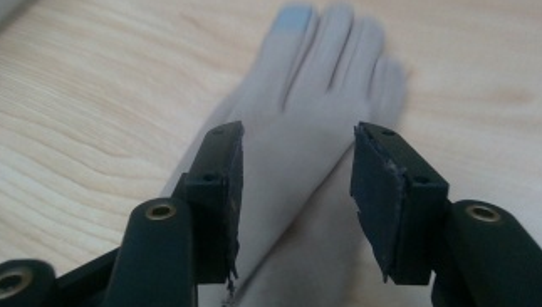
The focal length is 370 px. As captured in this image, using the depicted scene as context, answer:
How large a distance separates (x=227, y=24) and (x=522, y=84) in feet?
0.510

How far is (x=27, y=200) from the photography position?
0.169 m

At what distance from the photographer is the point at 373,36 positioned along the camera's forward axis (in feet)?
0.597

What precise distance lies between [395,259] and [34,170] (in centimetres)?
17.6

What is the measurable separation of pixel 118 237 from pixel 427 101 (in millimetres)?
151

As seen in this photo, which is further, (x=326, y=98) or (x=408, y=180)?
(x=326, y=98)

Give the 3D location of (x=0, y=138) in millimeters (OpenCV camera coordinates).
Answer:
(-145, -8, 190)

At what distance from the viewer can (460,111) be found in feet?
0.541

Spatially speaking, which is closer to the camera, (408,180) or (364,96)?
(408,180)

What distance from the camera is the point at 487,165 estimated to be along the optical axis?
0.151 m

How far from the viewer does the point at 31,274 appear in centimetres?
5.3

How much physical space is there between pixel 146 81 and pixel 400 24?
142 mm

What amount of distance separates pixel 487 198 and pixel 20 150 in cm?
21.8

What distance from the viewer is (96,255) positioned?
5.93 inches

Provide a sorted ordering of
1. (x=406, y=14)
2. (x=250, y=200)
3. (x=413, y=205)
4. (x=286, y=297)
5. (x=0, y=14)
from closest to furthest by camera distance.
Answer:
(x=413, y=205) → (x=286, y=297) → (x=250, y=200) → (x=406, y=14) → (x=0, y=14)

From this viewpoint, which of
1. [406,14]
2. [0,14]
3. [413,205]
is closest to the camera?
[413,205]

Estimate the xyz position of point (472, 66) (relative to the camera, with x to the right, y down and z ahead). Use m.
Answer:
(0.097, -0.042, 0.176)

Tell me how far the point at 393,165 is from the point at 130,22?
0.208 m

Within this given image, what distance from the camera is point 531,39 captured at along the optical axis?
180 mm

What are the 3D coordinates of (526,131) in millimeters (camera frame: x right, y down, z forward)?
(108, -9, 156)

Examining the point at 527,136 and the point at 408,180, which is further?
the point at 527,136

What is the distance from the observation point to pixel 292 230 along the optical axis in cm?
12.1

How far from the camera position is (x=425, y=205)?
6.9 centimetres
